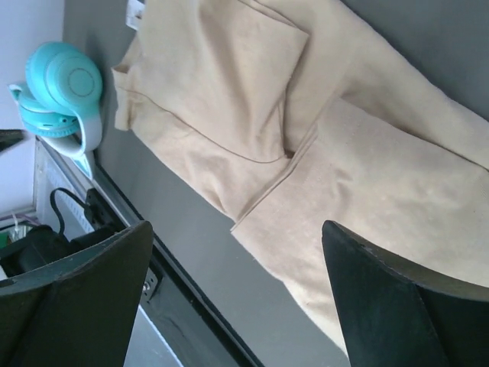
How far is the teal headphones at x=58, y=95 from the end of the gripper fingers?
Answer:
0.319 m
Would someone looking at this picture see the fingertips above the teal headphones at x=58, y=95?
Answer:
no
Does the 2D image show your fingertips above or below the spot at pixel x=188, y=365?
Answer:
above
